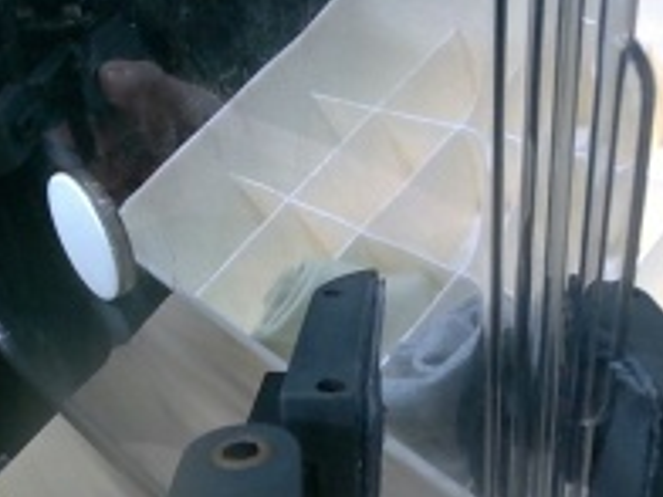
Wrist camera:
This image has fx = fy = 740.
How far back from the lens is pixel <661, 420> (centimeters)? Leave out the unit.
6.9
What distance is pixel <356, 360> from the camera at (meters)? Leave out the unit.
0.080
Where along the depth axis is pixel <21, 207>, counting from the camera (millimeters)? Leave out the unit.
295
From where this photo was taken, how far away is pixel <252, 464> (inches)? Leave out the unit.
2.7
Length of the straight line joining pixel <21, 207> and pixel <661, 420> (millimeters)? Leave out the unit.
273
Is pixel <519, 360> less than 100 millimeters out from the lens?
yes
